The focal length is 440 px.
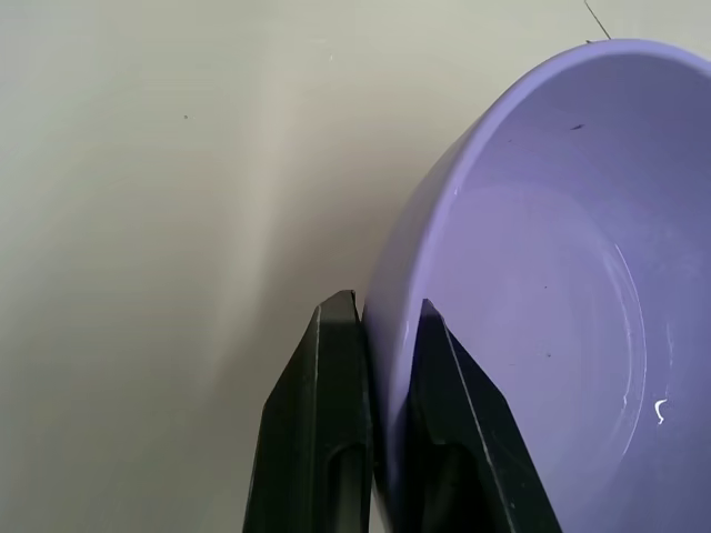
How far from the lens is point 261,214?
15.9cm

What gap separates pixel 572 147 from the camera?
0.123 metres

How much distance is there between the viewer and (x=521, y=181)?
0.412 ft

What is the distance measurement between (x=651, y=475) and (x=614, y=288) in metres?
0.064

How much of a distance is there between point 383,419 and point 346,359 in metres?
0.010

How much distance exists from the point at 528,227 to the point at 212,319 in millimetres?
103

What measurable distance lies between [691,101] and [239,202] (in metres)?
0.134

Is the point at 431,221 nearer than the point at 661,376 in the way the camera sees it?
Yes

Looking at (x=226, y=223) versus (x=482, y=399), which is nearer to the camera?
(x=482, y=399)

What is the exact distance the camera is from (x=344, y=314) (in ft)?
0.243

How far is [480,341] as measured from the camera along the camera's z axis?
0.122 m

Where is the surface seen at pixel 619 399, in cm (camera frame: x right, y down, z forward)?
(9.2, 4.6, 14.9)

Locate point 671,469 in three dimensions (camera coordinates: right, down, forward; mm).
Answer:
(108, 68, 145)

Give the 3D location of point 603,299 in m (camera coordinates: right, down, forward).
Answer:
(0.086, 0.011, 0.147)

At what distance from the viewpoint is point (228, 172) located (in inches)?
6.33

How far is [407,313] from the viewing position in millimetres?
66

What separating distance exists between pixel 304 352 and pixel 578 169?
10.7cm

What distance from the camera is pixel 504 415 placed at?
0.203ft

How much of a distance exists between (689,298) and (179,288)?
175 millimetres

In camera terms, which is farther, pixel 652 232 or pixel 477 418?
pixel 652 232

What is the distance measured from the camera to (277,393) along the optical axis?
2.49 inches
